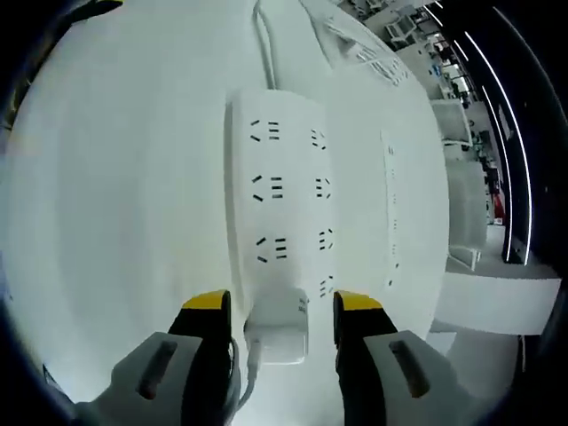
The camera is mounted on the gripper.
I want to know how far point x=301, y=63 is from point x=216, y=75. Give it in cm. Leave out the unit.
11
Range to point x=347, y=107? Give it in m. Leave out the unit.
0.22
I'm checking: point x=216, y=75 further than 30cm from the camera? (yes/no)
no
